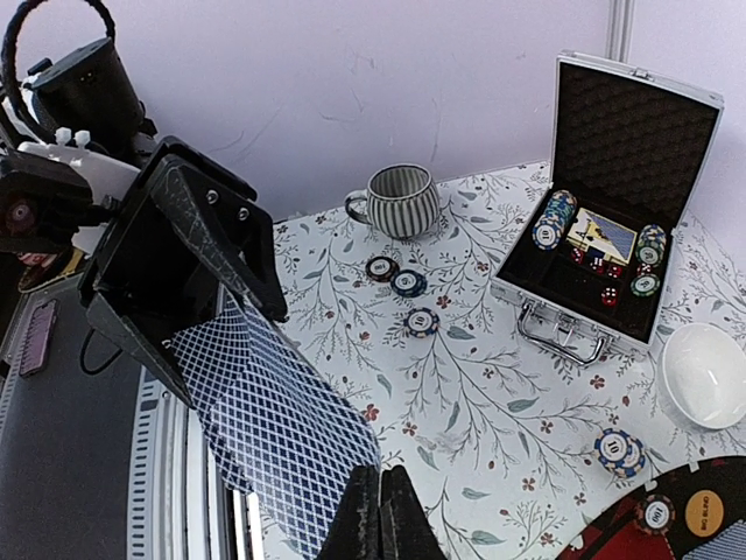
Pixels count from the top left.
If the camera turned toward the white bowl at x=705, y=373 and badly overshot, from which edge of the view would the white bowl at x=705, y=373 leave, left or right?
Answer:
Left.
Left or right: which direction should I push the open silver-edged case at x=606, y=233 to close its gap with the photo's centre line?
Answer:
Left.
